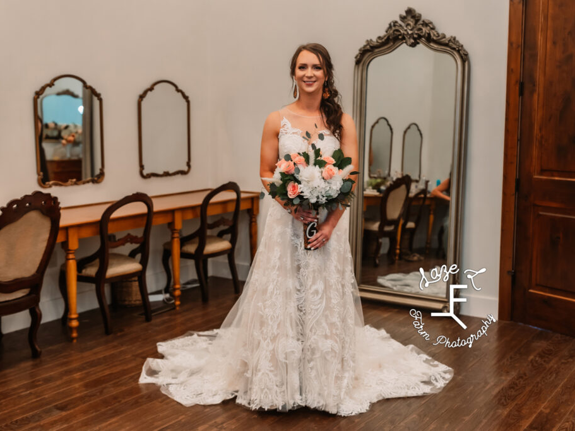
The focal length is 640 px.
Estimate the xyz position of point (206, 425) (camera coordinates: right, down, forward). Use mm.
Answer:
(-409, 1056, 3204)

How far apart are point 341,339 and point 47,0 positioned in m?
3.38

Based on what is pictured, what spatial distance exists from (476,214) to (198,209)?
231 cm

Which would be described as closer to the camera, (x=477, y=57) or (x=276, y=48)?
(x=477, y=57)

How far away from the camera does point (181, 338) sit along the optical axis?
4.46 m

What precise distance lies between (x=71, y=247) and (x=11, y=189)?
70 centimetres

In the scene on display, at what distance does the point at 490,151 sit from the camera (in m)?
4.91

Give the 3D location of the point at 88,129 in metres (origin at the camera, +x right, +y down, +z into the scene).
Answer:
(-1.60, -0.69, 5.13)

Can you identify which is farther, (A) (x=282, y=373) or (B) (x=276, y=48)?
(B) (x=276, y=48)

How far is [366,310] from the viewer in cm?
523

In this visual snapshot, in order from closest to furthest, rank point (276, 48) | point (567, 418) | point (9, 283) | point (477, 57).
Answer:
point (567, 418)
point (9, 283)
point (477, 57)
point (276, 48)

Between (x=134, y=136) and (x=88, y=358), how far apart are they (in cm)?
217

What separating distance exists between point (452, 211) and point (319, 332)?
82.4 inches

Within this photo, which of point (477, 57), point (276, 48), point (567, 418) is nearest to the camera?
point (567, 418)

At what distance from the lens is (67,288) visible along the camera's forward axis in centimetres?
446

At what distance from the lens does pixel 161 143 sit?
230 inches

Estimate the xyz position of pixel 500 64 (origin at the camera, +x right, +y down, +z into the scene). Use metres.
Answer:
(1.61, -1.14, 4.80)

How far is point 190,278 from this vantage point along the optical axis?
20.6 ft

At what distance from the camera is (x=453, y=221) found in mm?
5041

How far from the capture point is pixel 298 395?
336cm

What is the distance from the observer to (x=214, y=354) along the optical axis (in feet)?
12.7

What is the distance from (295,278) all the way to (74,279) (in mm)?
1843

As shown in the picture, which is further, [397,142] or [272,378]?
[397,142]
